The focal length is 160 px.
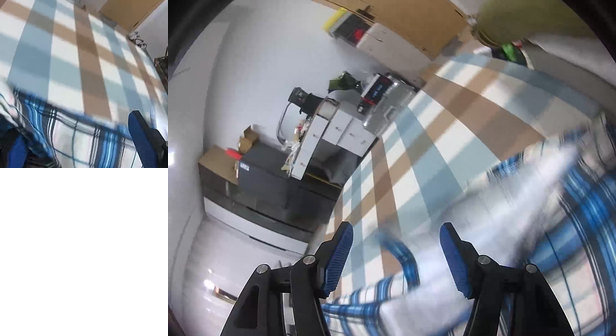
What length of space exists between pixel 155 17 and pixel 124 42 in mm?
2110

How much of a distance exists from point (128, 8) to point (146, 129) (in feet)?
7.713

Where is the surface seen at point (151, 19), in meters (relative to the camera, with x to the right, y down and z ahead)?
(1.067, -0.992, 2.223)

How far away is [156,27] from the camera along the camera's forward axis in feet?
6.871

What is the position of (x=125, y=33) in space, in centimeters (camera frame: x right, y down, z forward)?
(62.8, -76.4, 228.5)

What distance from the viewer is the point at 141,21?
90.34 inches

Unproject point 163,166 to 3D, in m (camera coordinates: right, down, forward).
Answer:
(0.039, 0.042, 0.066)

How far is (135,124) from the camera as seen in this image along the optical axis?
10.2 cm

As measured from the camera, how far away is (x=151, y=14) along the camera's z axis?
2241 mm

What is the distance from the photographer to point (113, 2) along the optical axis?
1.957 m

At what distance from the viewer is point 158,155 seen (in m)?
0.071

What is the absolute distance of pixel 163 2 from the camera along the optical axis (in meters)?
2.074

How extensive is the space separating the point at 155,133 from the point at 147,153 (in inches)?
0.51

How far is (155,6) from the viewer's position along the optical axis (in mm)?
2101

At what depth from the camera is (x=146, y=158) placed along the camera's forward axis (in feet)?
0.267
